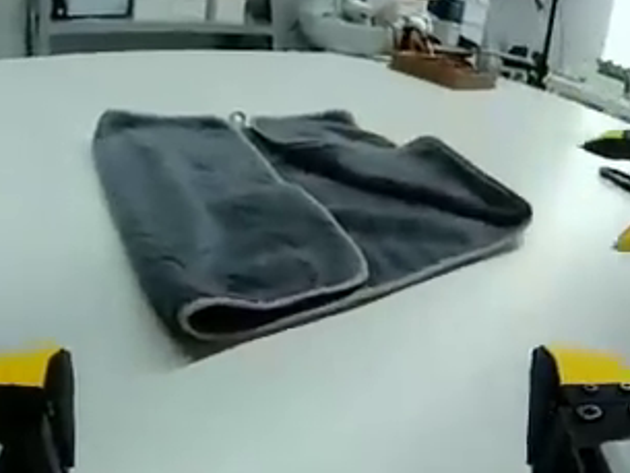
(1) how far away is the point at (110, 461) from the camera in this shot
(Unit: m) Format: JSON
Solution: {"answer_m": 0.163}
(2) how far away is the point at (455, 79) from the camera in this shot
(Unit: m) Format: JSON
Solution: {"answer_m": 1.201}
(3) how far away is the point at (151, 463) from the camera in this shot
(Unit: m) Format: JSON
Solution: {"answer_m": 0.169}
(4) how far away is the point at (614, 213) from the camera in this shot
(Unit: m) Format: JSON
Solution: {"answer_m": 0.536}
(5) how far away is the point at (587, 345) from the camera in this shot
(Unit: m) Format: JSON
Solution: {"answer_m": 0.283}
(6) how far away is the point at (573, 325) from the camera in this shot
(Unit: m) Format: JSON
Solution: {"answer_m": 0.305}
